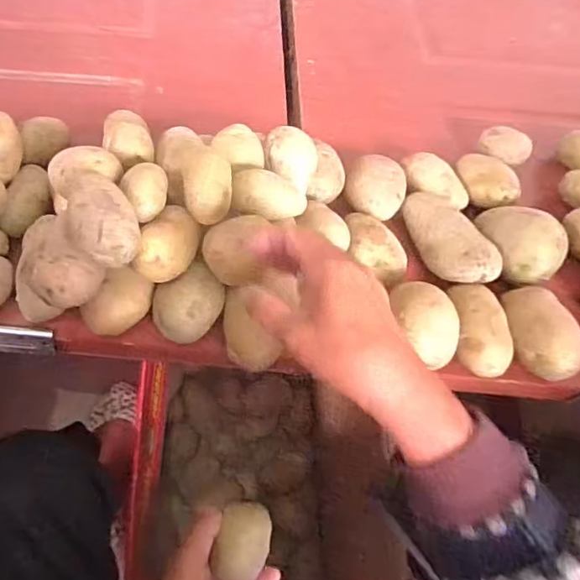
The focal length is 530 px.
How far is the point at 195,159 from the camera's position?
1.378 ft

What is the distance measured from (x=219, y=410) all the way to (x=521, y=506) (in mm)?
584

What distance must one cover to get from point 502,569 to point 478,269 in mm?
273

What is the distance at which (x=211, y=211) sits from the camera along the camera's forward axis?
41.0 cm

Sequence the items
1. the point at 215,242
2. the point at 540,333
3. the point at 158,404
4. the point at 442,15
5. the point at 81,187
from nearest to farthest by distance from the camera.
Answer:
the point at 81,187, the point at 215,242, the point at 540,333, the point at 158,404, the point at 442,15

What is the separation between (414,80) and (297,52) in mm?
150

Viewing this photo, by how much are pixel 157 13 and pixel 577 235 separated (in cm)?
54.7

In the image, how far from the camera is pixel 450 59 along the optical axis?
2.413ft

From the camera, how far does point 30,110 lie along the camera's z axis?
20.43 inches

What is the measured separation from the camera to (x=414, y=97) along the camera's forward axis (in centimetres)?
69.2

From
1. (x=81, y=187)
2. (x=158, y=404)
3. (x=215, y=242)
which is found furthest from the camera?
(x=158, y=404)

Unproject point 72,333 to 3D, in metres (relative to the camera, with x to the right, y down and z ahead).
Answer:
(-0.190, 0.037, 0.432)

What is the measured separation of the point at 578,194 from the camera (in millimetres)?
599

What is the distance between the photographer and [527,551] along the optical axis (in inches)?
11.51

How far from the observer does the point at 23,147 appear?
46.2cm

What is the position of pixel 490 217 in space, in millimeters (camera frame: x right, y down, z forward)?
(183, -74, 565)

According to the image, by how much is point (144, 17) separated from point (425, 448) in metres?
0.618

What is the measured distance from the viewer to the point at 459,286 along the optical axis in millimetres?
522

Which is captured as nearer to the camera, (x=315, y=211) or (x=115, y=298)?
(x=115, y=298)

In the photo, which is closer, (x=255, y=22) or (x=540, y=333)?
(x=540, y=333)

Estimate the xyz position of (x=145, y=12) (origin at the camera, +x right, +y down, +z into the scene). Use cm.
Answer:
(-19.3, -37.4, 65.2)

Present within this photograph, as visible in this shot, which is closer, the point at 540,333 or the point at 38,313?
the point at 38,313

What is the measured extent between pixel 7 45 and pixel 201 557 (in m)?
0.614
